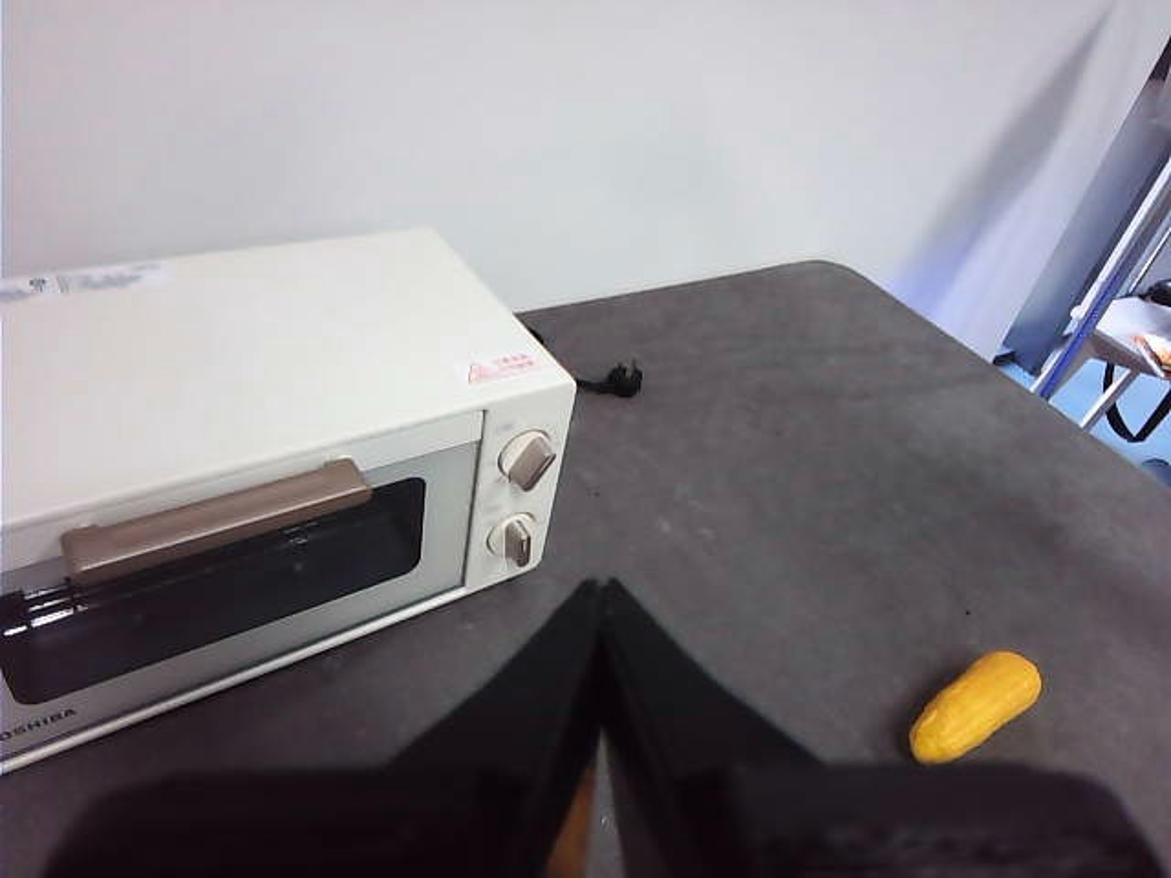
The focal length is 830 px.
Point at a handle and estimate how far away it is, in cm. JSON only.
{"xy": [103, 553], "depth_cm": 36.9}
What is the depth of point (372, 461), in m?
0.46
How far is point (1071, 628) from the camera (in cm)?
71.0
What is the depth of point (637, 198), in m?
0.94
